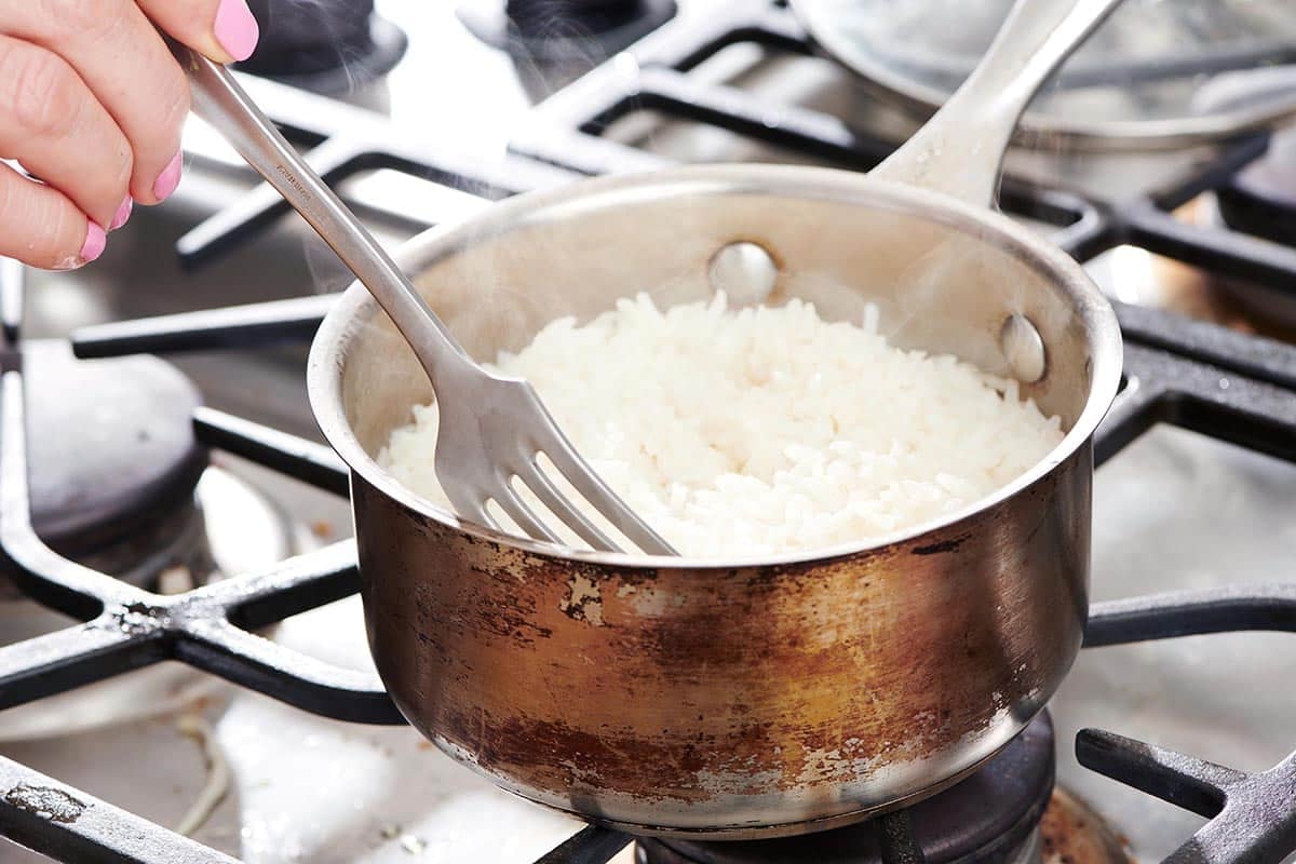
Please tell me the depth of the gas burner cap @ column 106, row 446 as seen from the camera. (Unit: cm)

60.6 cm

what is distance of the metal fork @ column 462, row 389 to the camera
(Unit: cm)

48.6 cm

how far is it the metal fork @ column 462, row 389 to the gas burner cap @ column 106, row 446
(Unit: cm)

15.7 cm

